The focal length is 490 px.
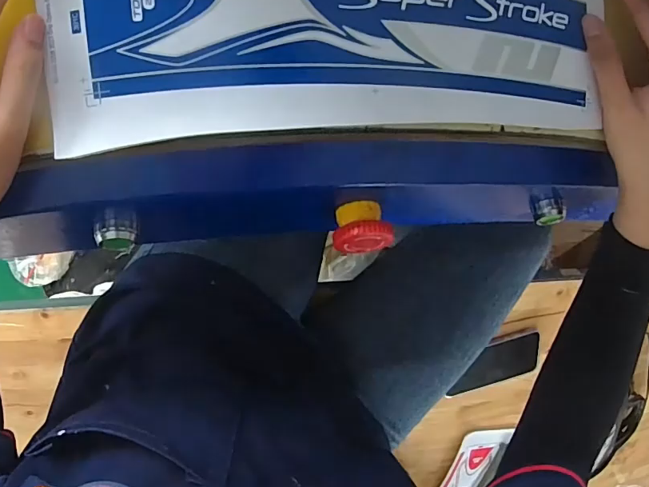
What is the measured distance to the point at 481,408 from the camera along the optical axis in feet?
2.373

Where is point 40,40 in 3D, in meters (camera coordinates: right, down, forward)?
(-0.122, -0.097, 0.182)

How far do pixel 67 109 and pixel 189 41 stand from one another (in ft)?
0.217

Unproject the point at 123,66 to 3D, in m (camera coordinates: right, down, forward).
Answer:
(-0.088, -0.084, 0.204)

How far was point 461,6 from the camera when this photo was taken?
22.5 cm

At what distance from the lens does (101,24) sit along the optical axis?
0.193 m

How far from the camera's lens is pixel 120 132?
0.697 ft

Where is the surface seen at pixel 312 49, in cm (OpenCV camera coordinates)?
(-0.2, -9.2, 22.0)

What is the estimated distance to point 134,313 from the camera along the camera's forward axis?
0.420 m

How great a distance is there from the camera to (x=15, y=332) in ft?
1.718

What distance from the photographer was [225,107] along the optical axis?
22.1cm

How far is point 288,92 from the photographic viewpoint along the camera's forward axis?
8.88 inches

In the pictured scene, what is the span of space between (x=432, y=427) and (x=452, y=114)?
593 millimetres

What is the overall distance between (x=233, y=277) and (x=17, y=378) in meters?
0.356

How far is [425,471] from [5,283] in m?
1.380

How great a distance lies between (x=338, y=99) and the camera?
0.232m

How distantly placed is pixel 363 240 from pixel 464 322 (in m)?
0.245
